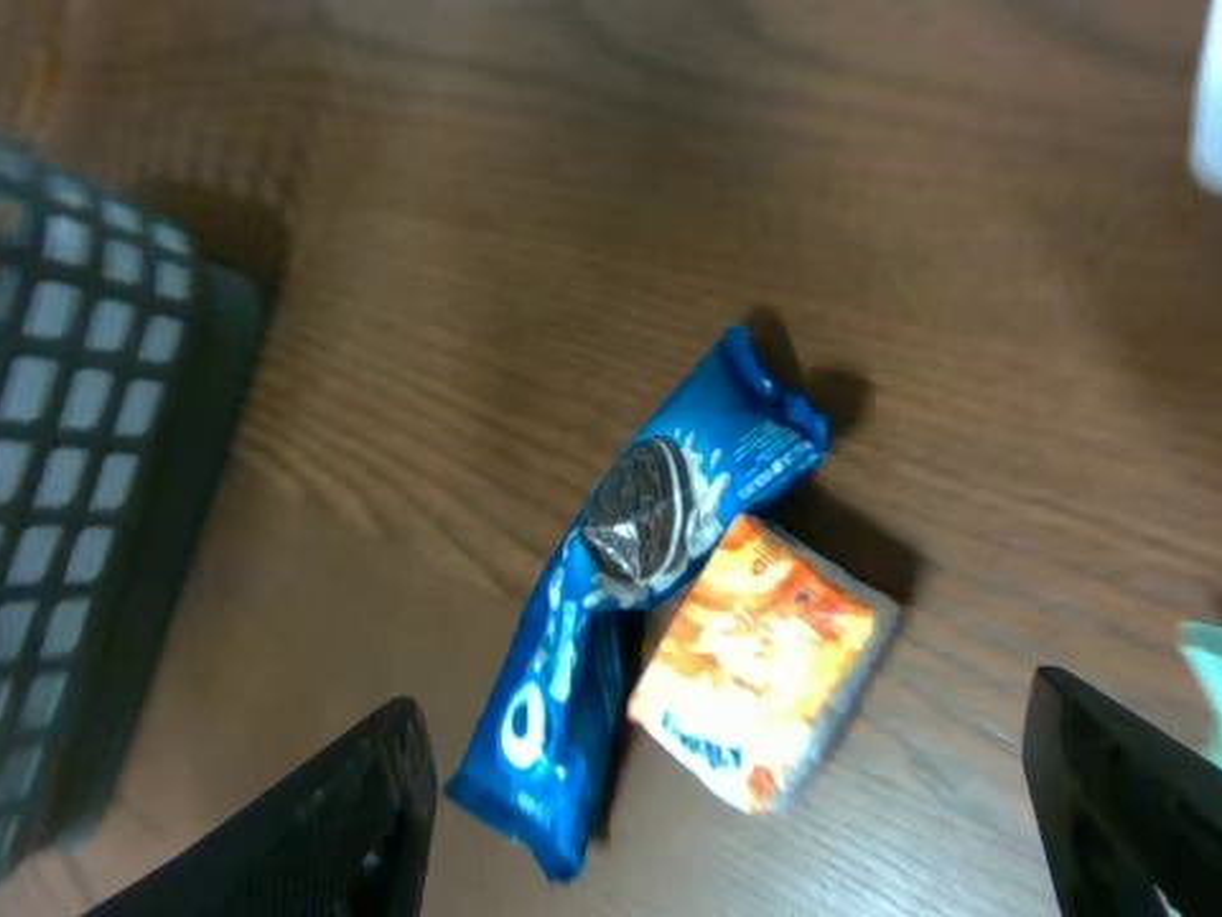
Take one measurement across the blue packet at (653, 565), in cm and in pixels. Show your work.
True size ~ 17.9 cm
Edge pixels: (498, 829), (766, 373)
Apparent size = sqrt((766 - 498)**2 + (829 - 373)**2) = 529 px
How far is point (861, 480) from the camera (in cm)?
25.8
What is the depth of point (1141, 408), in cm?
22.1
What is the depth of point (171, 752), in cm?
41.4
